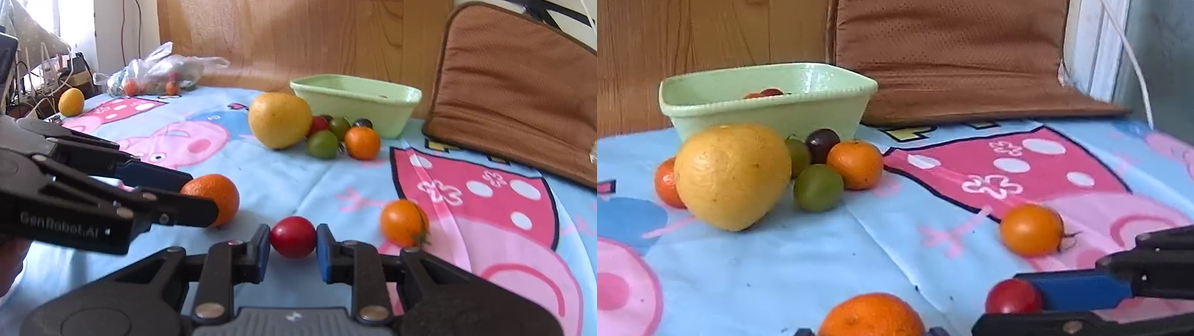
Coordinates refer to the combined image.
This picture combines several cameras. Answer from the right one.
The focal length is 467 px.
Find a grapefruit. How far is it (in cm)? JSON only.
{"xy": [733, 175], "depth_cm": 22.4}
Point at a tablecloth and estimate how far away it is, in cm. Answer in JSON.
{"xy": [752, 277], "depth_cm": 22.5}
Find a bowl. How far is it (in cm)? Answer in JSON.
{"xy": [766, 102], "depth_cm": 30.7}
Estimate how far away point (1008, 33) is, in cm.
58.6
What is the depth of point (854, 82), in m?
0.395
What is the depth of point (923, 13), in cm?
52.2
